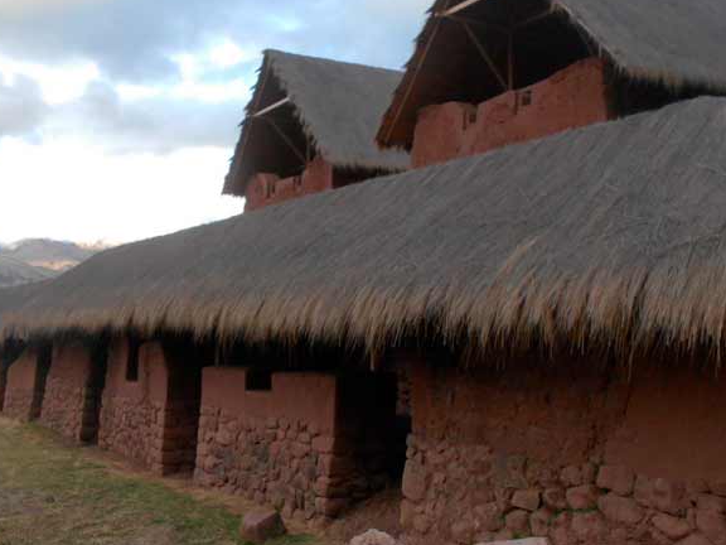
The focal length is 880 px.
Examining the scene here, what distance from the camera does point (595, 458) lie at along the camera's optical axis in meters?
5.48

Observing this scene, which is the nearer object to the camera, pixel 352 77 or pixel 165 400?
pixel 165 400

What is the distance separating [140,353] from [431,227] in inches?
241

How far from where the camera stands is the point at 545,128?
10.7m

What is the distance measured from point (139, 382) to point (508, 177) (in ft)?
21.9

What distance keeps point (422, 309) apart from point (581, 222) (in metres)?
1.22

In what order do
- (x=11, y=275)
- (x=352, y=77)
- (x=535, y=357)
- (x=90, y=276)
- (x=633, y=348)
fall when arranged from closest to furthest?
(x=633, y=348) → (x=535, y=357) → (x=90, y=276) → (x=352, y=77) → (x=11, y=275)

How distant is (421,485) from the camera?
6878 millimetres

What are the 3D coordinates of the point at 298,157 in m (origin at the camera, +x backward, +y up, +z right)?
(-18.59, 2.44, -1.37)

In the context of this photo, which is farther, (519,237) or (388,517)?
(388,517)

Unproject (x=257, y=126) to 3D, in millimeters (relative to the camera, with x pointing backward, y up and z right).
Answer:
(-18274, 3021, -2184)

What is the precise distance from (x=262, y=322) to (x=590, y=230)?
11.4ft

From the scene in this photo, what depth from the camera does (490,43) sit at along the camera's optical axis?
40.2 feet

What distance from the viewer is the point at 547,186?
266 inches

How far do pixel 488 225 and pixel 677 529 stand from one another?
8.70 feet

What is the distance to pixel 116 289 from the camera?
12879mm

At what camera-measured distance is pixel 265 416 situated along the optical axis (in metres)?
8.90

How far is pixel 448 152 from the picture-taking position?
39.8 ft

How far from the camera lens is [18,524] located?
824 centimetres

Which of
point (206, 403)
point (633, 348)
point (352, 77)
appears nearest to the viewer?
point (633, 348)

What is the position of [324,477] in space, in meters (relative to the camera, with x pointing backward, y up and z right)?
(-7.87, -1.84, -0.35)

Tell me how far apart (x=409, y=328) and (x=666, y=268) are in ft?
7.17

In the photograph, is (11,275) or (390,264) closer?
(390,264)
